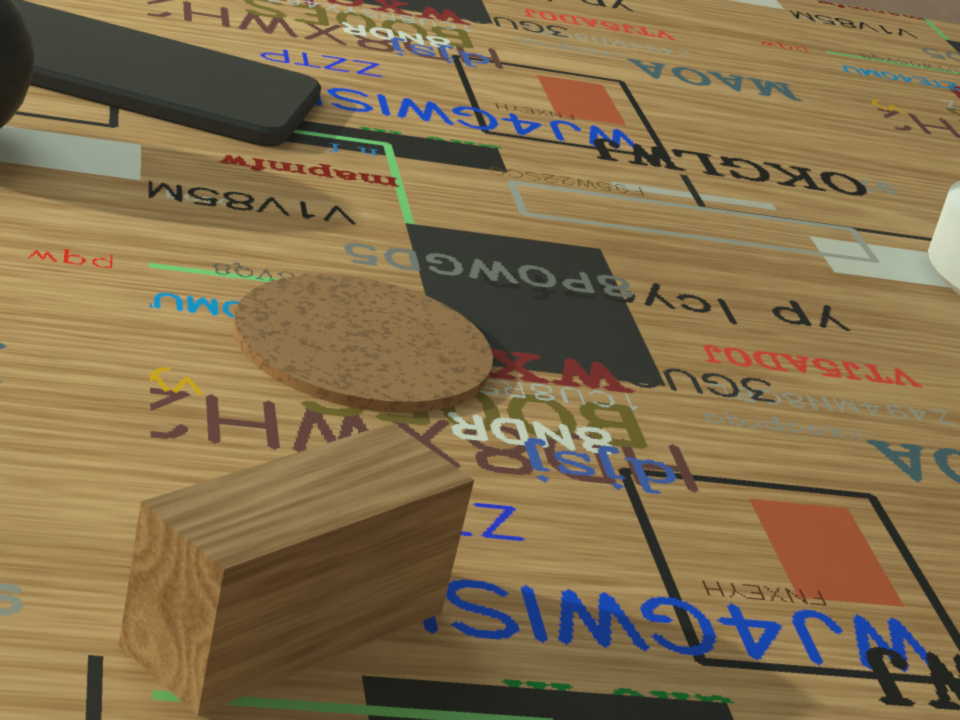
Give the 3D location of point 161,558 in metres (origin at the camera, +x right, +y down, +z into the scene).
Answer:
(-0.074, 0.046, 0.448)

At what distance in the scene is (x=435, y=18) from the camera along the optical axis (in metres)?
0.97

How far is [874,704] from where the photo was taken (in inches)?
20.24

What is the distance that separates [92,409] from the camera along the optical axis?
56.3 cm

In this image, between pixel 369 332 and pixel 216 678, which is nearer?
pixel 216 678

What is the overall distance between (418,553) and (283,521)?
4.6 cm

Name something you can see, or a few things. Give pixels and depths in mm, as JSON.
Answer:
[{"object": "coaster", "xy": [362, 343], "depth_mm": 627}]

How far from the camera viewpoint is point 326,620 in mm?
471

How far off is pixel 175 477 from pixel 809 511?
198mm

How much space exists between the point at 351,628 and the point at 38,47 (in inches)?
15.55

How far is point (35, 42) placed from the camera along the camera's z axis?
79.4 cm

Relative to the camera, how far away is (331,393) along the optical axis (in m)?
0.59

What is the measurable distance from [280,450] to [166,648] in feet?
0.39

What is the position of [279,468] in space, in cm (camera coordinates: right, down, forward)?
(-5.0, 2.7, 47.5)

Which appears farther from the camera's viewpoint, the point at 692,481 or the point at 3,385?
the point at 692,481

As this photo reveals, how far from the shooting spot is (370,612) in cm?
48.4

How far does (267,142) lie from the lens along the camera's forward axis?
30.21 inches

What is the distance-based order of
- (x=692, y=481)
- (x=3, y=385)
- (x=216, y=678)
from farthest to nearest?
(x=692, y=481) → (x=3, y=385) → (x=216, y=678)
